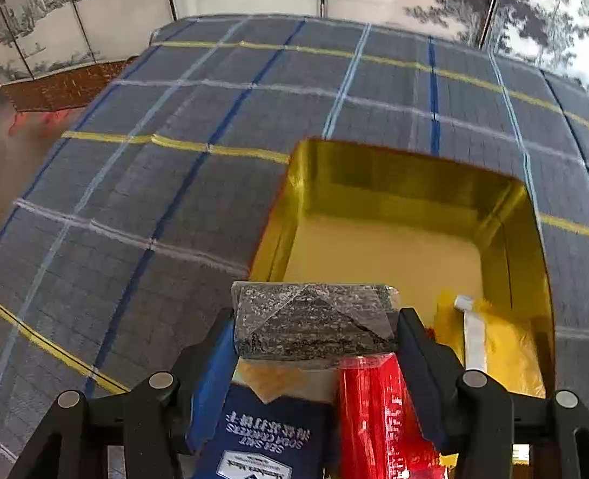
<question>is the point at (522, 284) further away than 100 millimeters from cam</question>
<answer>yes</answer>
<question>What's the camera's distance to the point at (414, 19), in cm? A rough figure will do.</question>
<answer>77 centimeters or so.</answer>
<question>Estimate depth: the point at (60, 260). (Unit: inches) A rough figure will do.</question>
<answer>9 inches.</answer>
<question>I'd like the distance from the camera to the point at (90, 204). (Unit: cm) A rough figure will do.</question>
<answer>Maybe 27 centimeters.</answer>
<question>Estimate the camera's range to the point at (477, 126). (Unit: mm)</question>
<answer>It's roughly 307 millimeters from the lens.</answer>
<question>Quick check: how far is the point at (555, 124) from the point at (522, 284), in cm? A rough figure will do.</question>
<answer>I get 29 centimeters.</answer>
